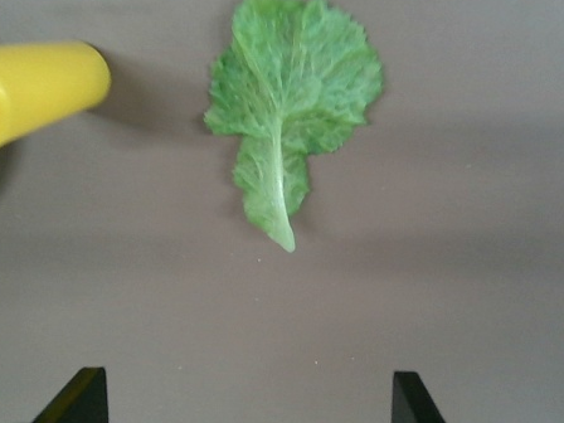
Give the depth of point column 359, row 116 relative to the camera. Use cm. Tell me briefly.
34.3 centimetres.
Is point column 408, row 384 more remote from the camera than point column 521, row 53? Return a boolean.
false
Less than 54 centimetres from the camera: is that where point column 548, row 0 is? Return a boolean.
true
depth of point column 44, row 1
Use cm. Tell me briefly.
About 33.2 centimetres.
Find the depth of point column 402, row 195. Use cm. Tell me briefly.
Roughly 37.1 centimetres.
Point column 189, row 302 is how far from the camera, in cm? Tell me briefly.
Somewhere near 41.0 centimetres.
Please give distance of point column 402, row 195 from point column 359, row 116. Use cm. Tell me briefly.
My estimate is 7.2 centimetres.
